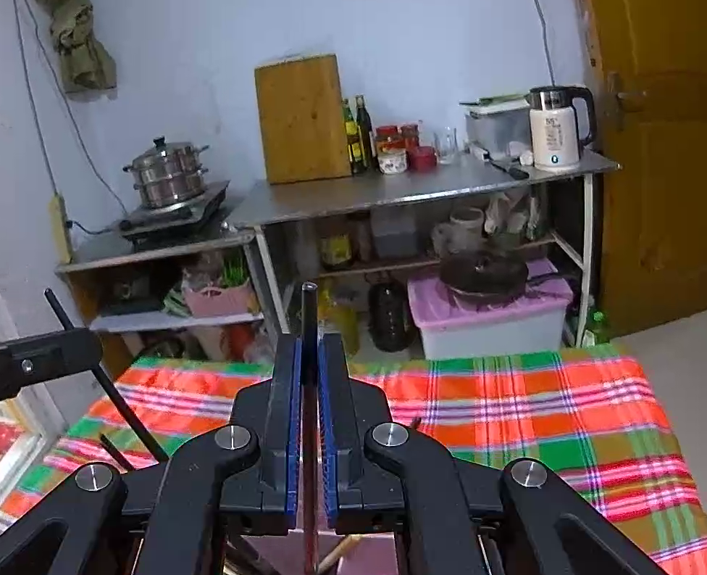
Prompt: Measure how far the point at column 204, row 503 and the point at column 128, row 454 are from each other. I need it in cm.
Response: approximately 51.7cm

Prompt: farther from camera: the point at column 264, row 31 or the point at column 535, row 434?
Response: the point at column 264, row 31

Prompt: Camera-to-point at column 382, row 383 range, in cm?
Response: approximately 57.0cm

